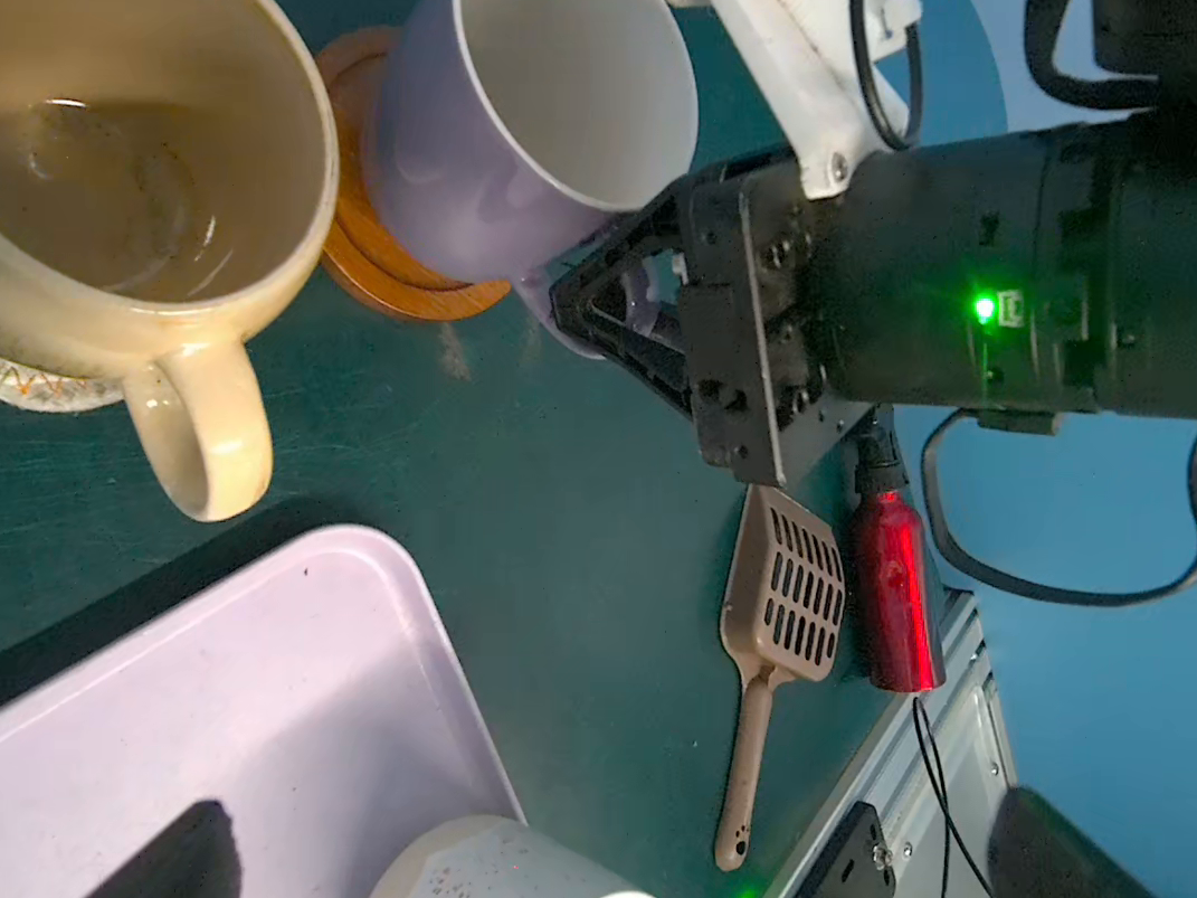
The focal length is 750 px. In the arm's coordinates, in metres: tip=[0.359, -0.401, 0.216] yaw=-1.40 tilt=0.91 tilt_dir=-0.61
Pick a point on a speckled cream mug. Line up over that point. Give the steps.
Speckled cream mug: pixel (78, 126)
Going straight down, the gripper lands at: (185, 633)
Offset right in the picture ~ -0.040 m
Offset up in the picture ~ 0.143 m
Picture right, in the arm's axes = (cos(yaw), sin(yaw)) = (cos(-1.40), sin(-1.40)) = (0.170, -0.985)
Picture up, in the arm's axes = (-sin(yaw), cos(yaw)) = (0.985, 0.170)
Move = offset right * picture right + offset up * picture up = -0.040 * (0.170, -0.985) + 0.143 * (0.985, 0.170) = (0.134, 0.064) m
New position = tip + move = (0.359, -0.401) + (0.134, 0.064) = (0.493, -0.337) m
Length of the move = sqrt(0.134**2 + 0.064**2) = 0.148 m
Lined up to begin with (within 0.02 m)? 0.148 >= 0.02, so no
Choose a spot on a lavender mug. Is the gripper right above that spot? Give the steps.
Lavender mug: pixel (532, 173)
Going straight down, the gripper lands at: (185, 633)
Offset right in the picture ~ 0.054 m
Offset up in the picture ~ 0.123 m
Picture right, in the arm's axes = (cos(yaw), sin(yaw)) = (cos(-1.40), sin(-1.40)) = (0.170, -0.985)
Picture up, in the arm's axes = (-sin(yaw), cos(yaw)) = (0.985, 0.170)
Move = offset right * picture right + offset up * picture up = 0.054 * (0.170, -0.985) + 0.123 * (0.985, 0.170) = (0.130, -0.032) m
New position = tip + move = (0.359, -0.401) + (0.130, -0.032) = (0.489, -0.433) m
Length of the move = sqrt(0.130**2 + (-0.032)**2) = 0.134 m
Lined up (within 0.02 m)? 0.134 >= 0.02, so no
